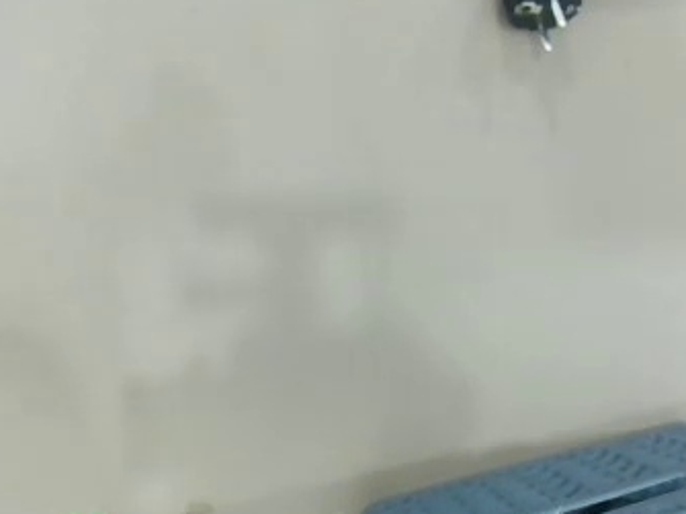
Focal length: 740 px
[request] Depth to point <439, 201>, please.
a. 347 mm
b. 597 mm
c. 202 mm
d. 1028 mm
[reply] a.
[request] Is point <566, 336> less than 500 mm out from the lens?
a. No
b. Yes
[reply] b.
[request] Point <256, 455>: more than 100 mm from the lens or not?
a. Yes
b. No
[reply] a.
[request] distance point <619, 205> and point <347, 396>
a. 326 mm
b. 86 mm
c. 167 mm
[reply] c.
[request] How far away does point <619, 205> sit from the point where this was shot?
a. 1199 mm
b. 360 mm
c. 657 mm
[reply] b.
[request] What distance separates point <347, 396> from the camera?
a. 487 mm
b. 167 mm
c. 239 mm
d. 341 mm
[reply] d.
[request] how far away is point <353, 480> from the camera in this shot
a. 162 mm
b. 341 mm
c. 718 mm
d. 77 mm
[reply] b.
